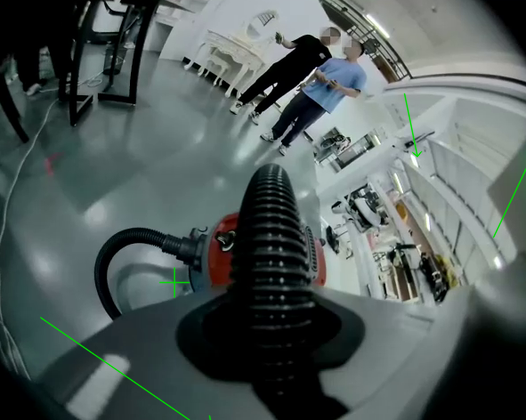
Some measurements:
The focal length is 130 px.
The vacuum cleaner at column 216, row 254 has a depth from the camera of 0.25m.
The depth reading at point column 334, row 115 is 3.67m.
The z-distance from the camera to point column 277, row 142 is 1.92m.
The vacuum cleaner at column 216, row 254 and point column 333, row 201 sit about 1.74m from each other.
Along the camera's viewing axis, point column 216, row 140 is 1.01m out.
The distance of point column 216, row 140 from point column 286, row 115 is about 1.17m.
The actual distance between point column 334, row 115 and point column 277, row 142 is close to 3.57m.
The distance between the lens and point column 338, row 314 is 0.06m.
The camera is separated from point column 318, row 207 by 1.65m.
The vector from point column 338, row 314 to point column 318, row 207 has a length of 1.72m.
